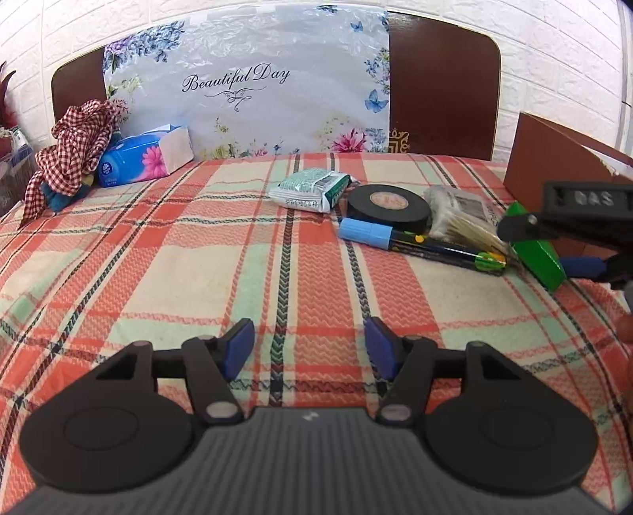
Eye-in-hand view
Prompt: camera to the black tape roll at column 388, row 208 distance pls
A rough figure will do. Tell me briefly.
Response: Around 25 cm.

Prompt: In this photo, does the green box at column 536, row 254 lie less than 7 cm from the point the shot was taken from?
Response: nope

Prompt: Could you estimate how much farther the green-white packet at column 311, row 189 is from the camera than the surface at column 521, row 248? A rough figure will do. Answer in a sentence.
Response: The green-white packet at column 311, row 189 sits 8 cm further back.

